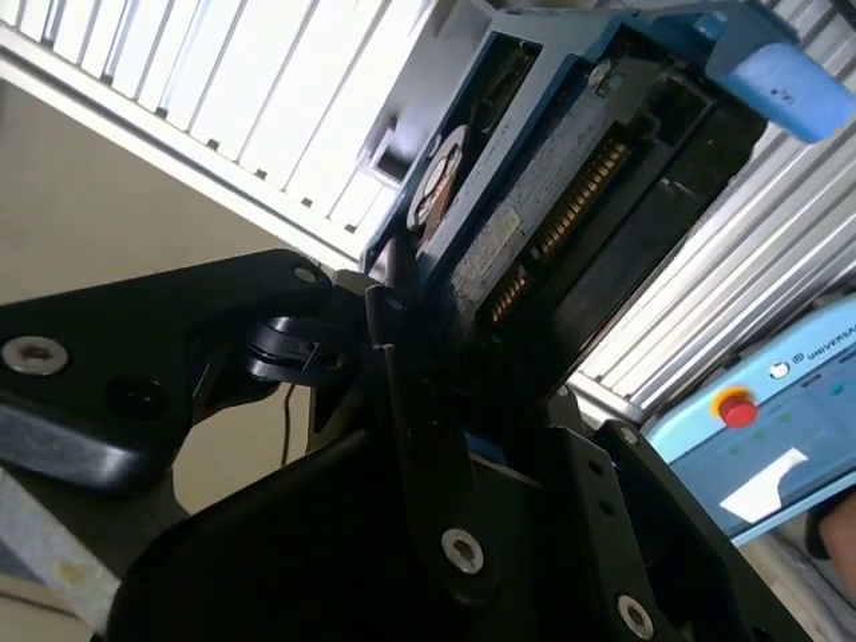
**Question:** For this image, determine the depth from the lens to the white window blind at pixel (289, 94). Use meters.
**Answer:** 0.381 meters.

